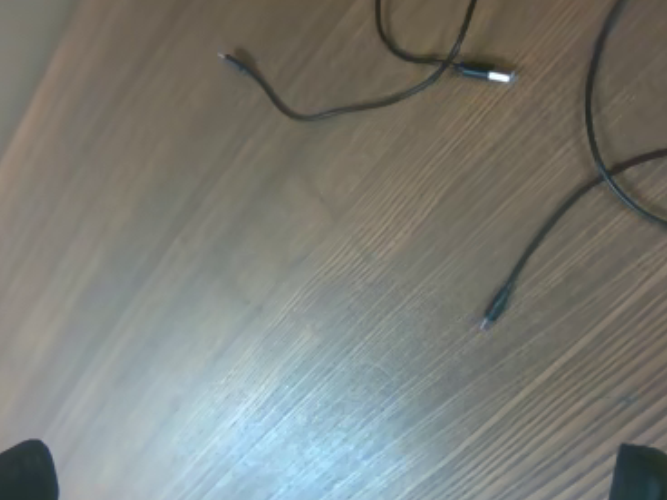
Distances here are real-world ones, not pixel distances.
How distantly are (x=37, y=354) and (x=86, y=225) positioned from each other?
0.152 meters

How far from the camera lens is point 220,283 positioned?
18.66 inches

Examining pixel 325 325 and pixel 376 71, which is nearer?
pixel 376 71

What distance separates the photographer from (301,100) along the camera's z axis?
0.430m

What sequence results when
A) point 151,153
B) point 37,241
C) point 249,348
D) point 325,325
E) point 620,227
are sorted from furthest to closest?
point 37,241, point 151,153, point 249,348, point 325,325, point 620,227

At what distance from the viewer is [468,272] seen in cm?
37.4

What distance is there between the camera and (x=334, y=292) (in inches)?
16.64

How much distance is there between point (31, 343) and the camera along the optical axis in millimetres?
600

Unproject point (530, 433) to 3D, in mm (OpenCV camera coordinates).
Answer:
(122, 114, 359)

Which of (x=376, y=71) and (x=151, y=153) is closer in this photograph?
(x=376, y=71)

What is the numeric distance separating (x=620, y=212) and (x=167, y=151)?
351 millimetres

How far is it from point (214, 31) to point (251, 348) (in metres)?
0.252

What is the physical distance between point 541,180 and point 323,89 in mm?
166

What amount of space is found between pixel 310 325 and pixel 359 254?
6.7 cm

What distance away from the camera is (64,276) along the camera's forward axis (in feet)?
1.868

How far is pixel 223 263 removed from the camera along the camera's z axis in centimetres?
47.2

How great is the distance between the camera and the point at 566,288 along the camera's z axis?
0.346 metres

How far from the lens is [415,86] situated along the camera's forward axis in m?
0.385

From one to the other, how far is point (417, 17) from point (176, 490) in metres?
0.426

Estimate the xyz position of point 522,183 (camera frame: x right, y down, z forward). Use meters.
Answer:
(0.115, -0.040, 0.355)

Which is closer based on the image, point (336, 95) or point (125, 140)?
point (336, 95)

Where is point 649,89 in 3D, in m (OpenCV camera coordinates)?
(0.174, -0.088, 0.320)

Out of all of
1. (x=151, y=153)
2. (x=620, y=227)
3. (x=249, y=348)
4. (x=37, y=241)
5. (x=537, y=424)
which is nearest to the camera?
(x=620, y=227)
